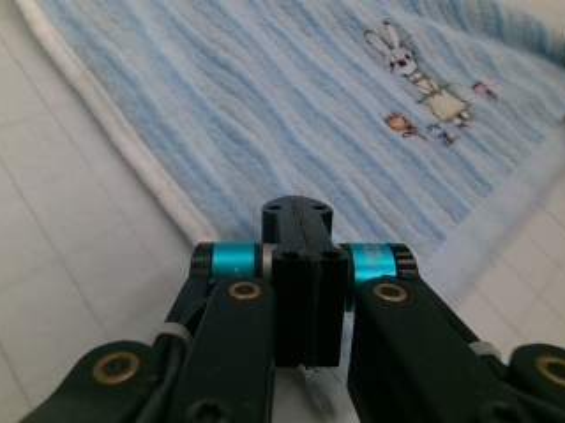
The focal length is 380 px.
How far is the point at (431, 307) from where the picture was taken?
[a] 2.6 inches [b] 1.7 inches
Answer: [a]
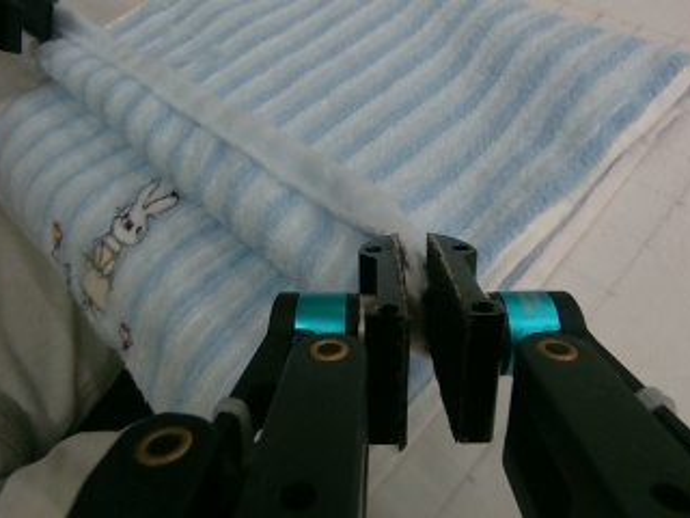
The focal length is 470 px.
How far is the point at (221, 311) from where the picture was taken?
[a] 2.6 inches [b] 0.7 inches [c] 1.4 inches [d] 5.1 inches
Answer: [d]
